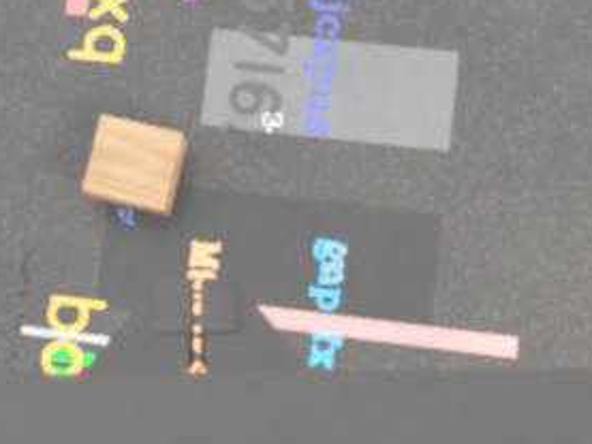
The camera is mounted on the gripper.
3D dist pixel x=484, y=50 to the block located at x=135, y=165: 150 mm.
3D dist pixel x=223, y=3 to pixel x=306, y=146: 70 mm.
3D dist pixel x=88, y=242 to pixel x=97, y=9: 99 mm.
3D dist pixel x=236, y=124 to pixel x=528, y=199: 121 mm.
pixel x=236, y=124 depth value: 349 mm.
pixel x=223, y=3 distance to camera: 355 mm.
